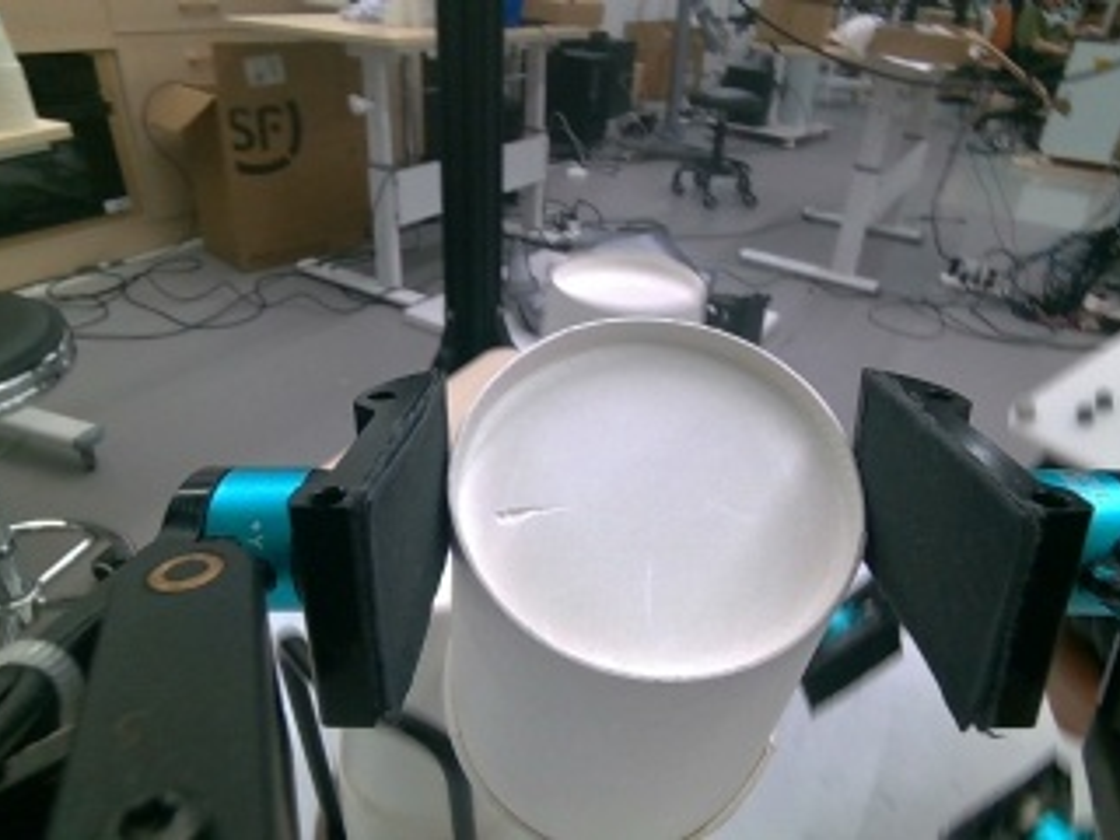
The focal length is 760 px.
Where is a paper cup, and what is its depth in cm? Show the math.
Location: (607, 285)
Opposite edges: (547, 296), (701, 282)
Size in pixels = √((701 - 547)² + (296 - 282)²) = 155 px
Actual size ≈ 5.5 cm
Distance = focal length · actual size / size in pixels = 760 · 5.5 / 155 = 27.0 cm
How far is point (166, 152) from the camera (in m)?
2.398
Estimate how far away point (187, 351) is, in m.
1.928
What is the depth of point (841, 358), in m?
2.105
